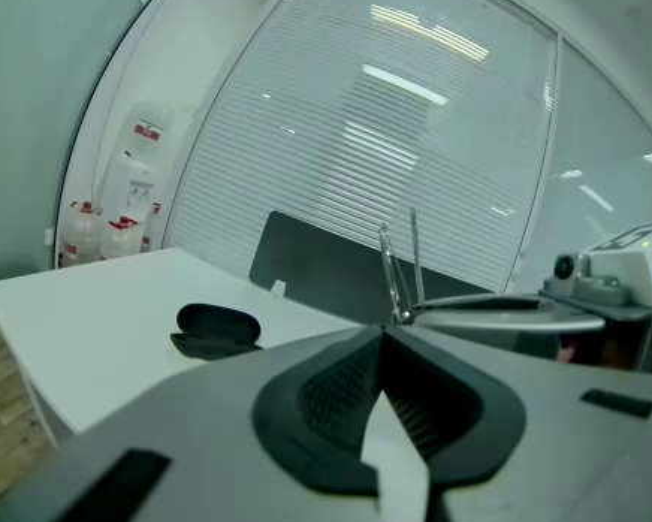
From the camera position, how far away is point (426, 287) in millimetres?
647

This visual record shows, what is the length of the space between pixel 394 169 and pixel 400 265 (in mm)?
298

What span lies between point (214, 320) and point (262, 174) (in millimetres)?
453

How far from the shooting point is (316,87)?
61.5cm

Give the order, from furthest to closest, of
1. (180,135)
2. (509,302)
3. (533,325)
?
(180,135) → (509,302) → (533,325)

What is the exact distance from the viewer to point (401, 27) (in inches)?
20.80

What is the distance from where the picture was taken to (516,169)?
1.862ft

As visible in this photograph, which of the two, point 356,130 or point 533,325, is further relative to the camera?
point 356,130

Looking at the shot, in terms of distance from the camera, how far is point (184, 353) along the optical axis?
1.198 feet

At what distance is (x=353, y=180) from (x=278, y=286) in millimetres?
390

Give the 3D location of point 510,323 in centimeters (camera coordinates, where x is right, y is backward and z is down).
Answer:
(8.7, -8.8, 3.5)

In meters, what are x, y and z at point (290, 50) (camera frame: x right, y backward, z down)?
(-0.166, -0.598, -0.720)

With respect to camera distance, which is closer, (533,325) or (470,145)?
(533,325)

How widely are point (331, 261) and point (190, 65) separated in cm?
171.0

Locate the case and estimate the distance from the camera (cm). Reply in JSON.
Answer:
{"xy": [217, 323], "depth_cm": 46.5}

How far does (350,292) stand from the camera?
26.68 inches

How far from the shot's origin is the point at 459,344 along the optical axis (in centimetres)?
8.4

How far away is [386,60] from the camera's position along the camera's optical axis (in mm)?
565
